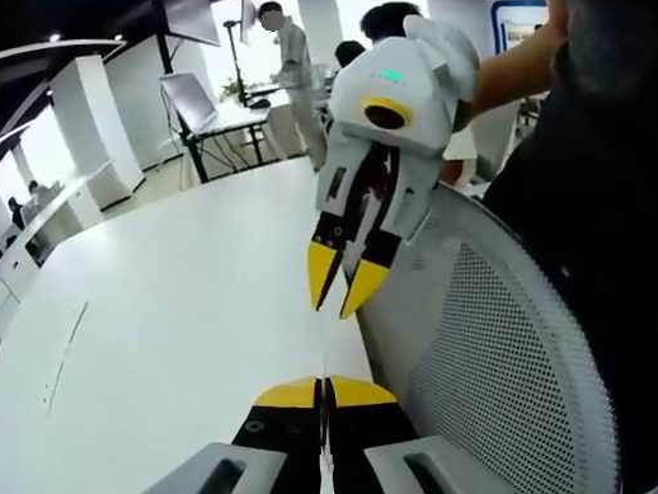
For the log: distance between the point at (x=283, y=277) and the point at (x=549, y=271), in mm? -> 346 millimetres
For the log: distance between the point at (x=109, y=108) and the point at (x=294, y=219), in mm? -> 4751 millimetres
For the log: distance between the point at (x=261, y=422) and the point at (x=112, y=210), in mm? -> 4585 millimetres
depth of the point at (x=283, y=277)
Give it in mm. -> I'd estimate 403 millimetres.
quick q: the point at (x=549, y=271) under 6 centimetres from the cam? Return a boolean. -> false
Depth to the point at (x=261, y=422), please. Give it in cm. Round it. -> Around 7 centimetres.
